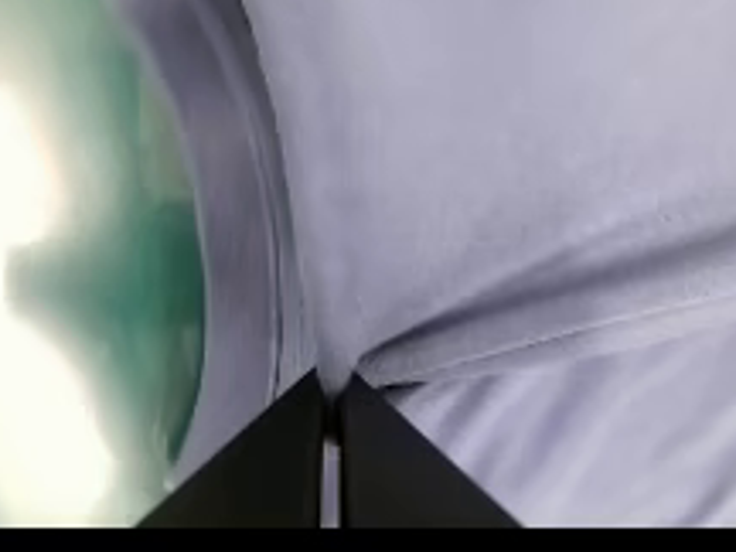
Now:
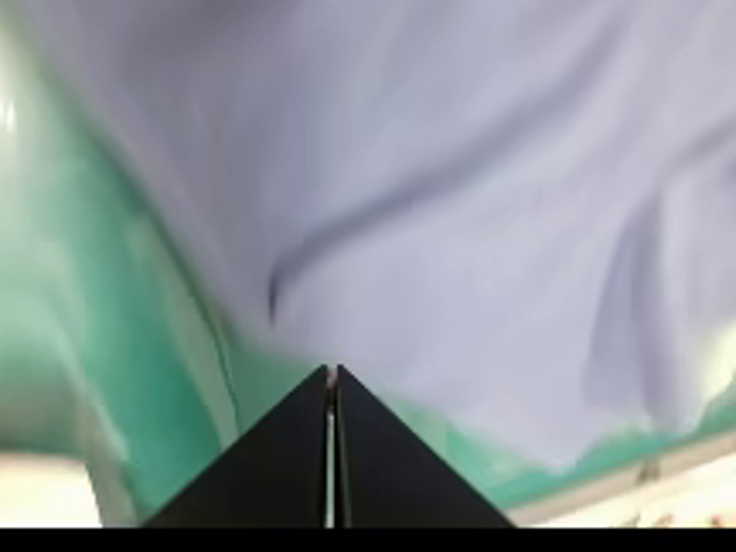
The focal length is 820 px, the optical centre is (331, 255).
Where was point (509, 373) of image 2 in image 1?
out of view
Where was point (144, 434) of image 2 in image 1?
out of view
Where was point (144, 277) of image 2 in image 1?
out of view
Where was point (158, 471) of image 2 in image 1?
out of view
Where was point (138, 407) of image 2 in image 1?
out of view
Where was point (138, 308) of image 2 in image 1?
out of view
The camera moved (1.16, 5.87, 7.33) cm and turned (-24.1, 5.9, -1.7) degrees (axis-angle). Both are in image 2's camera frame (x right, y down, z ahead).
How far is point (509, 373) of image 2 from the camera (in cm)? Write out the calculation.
In image 1: out of view, so can't triangulate
Depth ≈ 37.2 cm
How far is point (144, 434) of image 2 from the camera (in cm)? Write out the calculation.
In image 1: out of view, so can't triangulate
Depth ≈ 32.3 cm
